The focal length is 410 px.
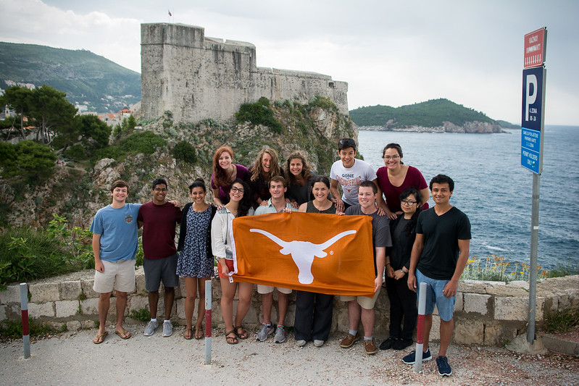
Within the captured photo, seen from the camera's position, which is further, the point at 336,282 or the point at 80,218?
the point at 80,218

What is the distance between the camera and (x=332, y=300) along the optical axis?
17.2ft

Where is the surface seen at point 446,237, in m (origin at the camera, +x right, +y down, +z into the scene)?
(1.60, 0.46, 4.21)

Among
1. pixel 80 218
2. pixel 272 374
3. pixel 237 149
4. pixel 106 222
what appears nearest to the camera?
pixel 272 374

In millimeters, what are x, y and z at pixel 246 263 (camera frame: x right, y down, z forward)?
(-541, 883, 5141)

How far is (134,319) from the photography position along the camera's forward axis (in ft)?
18.5

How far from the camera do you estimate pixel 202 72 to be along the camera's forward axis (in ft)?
97.0

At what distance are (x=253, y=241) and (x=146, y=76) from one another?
26.0 meters

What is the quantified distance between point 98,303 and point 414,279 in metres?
3.97

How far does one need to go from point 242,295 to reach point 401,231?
2.10 meters

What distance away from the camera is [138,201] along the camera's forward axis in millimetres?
25109

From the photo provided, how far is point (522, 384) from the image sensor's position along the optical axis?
407 centimetres

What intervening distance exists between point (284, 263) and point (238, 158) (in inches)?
996

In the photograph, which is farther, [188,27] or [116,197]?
[188,27]

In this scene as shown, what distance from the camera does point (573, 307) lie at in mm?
4871

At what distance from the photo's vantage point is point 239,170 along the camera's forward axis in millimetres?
5918

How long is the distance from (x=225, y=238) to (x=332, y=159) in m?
34.1

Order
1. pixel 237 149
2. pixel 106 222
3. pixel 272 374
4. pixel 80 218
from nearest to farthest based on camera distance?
pixel 272 374 < pixel 106 222 < pixel 80 218 < pixel 237 149

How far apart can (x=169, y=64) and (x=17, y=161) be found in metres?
11.1

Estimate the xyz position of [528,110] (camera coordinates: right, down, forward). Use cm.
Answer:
(271, -93, 468)

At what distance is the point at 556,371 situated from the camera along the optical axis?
427cm

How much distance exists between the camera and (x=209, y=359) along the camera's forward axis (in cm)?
461

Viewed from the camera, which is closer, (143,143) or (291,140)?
(143,143)
